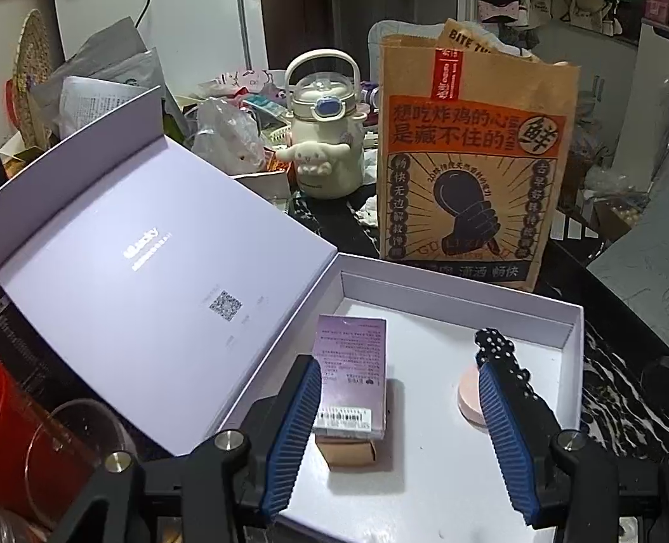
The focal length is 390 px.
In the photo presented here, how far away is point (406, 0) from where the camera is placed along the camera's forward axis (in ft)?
6.614

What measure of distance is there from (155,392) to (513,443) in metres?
0.227

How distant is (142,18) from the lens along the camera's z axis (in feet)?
2.234

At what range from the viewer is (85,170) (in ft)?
0.933

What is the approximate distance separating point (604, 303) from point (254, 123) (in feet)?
1.475

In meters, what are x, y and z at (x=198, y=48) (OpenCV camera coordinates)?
(-0.345, -0.520, 0.781)

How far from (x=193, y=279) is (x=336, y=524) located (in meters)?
0.205

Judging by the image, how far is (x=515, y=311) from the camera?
0.301 metres

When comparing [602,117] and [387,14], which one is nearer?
[602,117]

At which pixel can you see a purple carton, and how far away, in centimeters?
(351, 375), 24.5 centimeters

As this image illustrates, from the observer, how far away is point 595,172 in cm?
134.6

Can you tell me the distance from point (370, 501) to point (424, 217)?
224 millimetres

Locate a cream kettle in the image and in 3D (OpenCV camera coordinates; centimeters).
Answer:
[325, 134], at (-1.4, -16.4, 44.9)

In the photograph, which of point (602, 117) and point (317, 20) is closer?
point (602, 117)

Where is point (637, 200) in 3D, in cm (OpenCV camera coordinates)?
(124.2, -29.6, 123.8)

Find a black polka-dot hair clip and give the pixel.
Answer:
(503, 353)

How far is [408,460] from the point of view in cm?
25.5

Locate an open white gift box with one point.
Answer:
(573, 343)

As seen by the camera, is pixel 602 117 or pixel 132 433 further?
pixel 602 117

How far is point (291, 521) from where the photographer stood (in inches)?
7.72

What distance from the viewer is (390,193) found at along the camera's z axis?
0.300m

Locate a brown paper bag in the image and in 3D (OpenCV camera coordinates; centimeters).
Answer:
[478,178], at (11.1, -7.4, 28.5)
